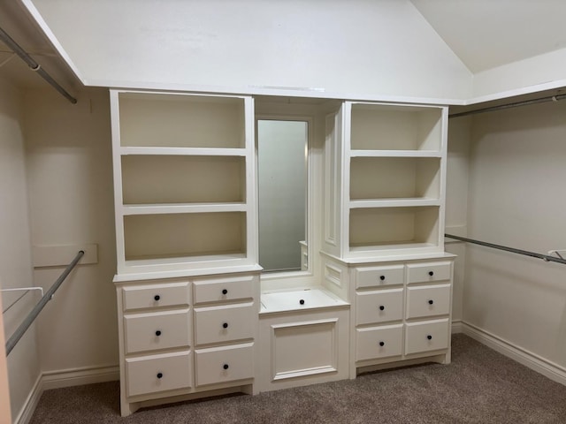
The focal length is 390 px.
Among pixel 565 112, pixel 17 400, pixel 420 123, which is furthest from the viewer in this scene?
pixel 420 123

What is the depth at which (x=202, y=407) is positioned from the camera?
2.40 m

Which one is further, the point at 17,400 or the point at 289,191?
the point at 289,191

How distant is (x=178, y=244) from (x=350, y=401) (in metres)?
1.54

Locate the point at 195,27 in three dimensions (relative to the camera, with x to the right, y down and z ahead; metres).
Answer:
(-0.60, -1.26, 2.63)

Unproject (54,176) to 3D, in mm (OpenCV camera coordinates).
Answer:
(-1484, -232, 2508)

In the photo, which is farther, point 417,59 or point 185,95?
point 417,59

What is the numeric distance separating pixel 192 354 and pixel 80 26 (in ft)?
7.20

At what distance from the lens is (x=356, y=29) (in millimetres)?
2938

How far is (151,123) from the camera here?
2.59 m

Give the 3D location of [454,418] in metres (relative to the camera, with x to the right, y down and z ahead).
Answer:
(1.01, 1.22, 2.28)

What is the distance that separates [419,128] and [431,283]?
48.7 inches

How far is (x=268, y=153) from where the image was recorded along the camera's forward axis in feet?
9.46

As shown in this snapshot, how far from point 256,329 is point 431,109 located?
2.05 m

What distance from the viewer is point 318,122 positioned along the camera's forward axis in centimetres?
294

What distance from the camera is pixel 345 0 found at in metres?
2.88

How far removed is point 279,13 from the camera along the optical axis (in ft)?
9.10

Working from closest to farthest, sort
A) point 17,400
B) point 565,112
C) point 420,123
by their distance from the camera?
1. point 17,400
2. point 565,112
3. point 420,123

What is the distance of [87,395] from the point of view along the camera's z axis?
2533 mm

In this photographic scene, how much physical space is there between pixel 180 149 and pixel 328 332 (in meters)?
1.56

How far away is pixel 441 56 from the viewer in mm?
3164

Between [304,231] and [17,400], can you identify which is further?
[304,231]

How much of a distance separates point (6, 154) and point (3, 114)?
214 millimetres
